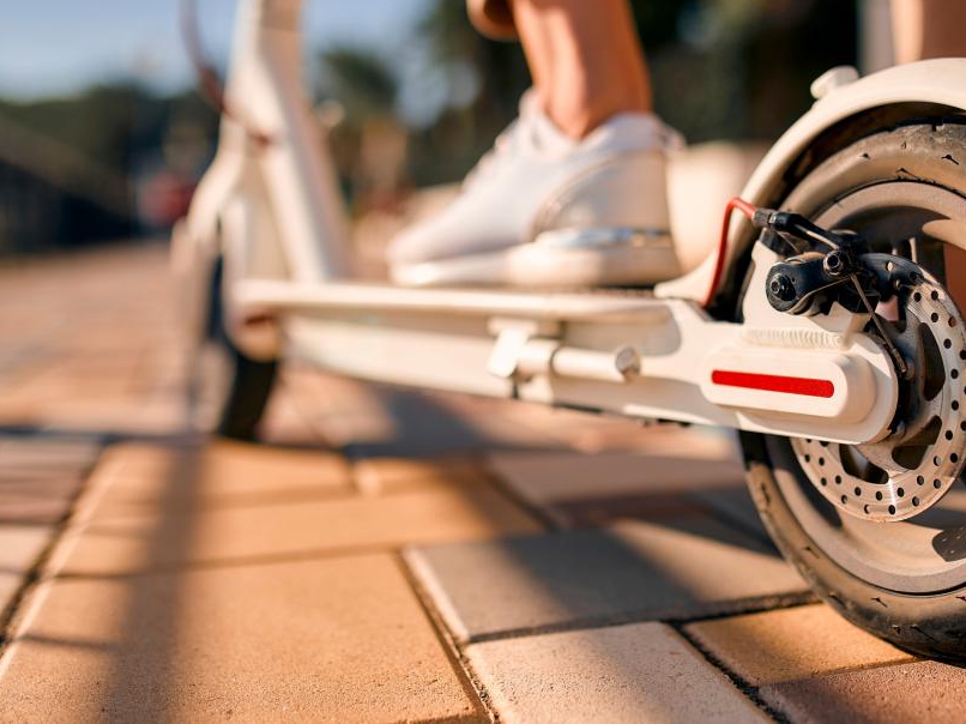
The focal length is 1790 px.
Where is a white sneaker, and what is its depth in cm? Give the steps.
Position in the image: (554, 211)
Edge pixels: (391, 258), (664, 178)
Apparent size = sqrt((664 - 391)^2 + (258 - 178)^2) = 284 px
Real size ≈ 16.3 cm
Distance from the camera = focal length * real size / apparent size = 1790 * 16.3 / 284 = 102.7 cm
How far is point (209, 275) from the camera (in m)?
1.506
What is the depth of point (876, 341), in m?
0.809
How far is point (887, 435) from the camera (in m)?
0.800
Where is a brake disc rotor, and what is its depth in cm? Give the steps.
Position in the image: (918, 417)
Edge pixels: (874, 520), (945, 290)
Apparent size = sqrt((945 - 874)^2 + (520 - 290)^2) = 241 px
Real size ≈ 10.7 cm
Distance from the camera = focal length * real size / apparent size = 1790 * 10.7 / 241 = 79.5 cm
